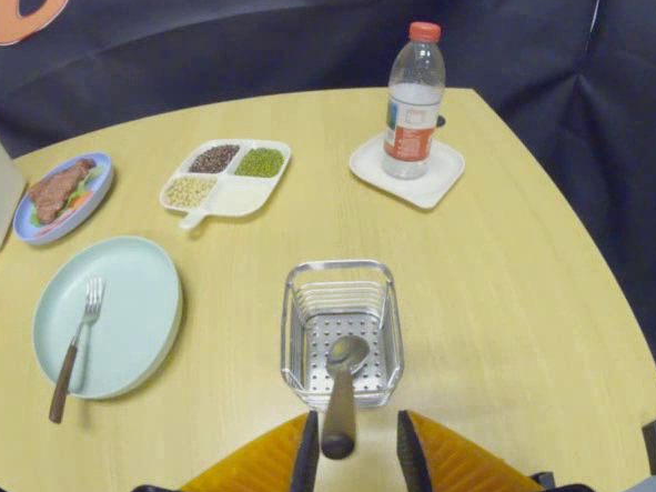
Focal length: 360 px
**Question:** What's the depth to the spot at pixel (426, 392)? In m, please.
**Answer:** ~0.271 metres

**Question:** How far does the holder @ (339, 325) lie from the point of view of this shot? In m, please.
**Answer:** ~0.314 metres

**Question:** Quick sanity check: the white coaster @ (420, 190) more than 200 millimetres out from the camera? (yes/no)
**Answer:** yes

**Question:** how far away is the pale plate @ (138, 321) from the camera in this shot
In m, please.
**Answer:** ~0.333 metres

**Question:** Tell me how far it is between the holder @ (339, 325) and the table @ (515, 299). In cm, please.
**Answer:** ~18.1 centimetres

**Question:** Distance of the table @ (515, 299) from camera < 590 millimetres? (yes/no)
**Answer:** yes

